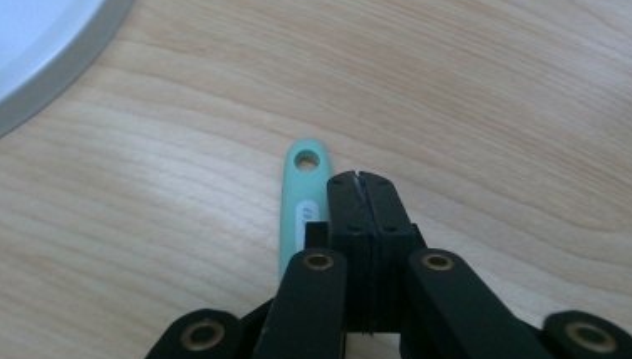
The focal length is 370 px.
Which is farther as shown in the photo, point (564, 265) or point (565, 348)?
point (564, 265)

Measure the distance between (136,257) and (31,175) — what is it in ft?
0.16

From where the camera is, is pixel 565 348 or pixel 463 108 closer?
pixel 565 348

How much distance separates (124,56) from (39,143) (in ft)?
0.14

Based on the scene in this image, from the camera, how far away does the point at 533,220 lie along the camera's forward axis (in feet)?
0.38

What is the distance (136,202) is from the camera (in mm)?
119

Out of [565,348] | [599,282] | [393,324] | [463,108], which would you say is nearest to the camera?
[565,348]

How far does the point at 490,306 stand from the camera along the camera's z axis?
0.189ft

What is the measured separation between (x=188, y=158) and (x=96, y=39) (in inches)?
2.38

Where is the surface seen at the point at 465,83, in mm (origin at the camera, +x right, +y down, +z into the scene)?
(56, -36, 135)

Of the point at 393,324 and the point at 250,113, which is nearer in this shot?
the point at 393,324

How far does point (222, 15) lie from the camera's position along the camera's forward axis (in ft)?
0.48

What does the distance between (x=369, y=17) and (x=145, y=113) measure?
94 millimetres

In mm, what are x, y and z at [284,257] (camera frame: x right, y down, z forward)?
(-9, 22, 103)

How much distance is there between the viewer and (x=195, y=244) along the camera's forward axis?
11.4 centimetres

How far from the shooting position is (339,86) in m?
0.14

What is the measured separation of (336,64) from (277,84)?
0.02 meters

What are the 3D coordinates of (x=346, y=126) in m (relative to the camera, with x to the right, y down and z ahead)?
(0.011, -0.019, 0.129)

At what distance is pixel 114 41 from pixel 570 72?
0.18 m

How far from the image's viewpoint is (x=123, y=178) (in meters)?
0.12

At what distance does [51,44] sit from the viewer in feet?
0.42

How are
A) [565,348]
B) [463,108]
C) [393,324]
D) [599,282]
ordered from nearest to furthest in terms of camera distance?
1. [565,348]
2. [393,324]
3. [599,282]
4. [463,108]

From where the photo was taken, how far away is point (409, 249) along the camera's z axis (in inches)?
2.96
